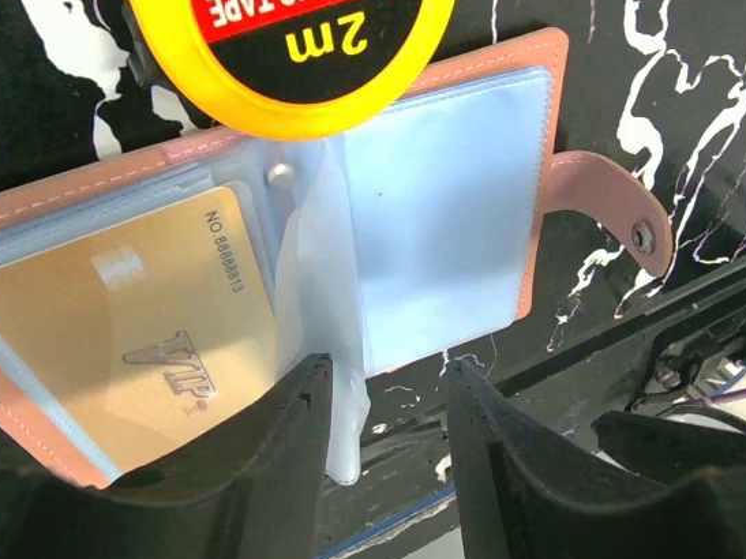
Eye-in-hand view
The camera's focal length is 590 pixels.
Suppose the yellow tape measure gets towed away from the gold-tan card @ <130, 314>. Which side of the yellow tape measure is at the back, right or left?
A: right
B: left
Answer:
B
Which word wrongly describes where the yellow tape measure is relative to the gold-tan card @ <130, 314>, left or right?
A: right
B: left
Answer:
B
If this photo were rotated 180 degrees, which would then sit nearer the top edge, the yellow tape measure or the gold-tan card @ <130, 314>?
A: the gold-tan card
B: the yellow tape measure
Answer:
A
